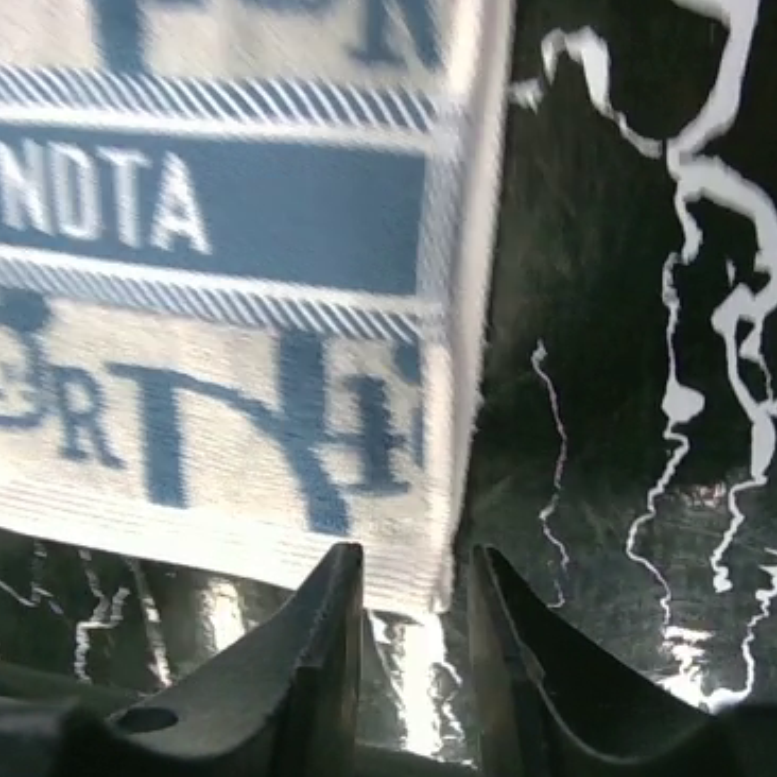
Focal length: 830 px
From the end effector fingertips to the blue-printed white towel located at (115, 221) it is 0.09 metres.
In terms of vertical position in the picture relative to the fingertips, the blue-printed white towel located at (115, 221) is further up.
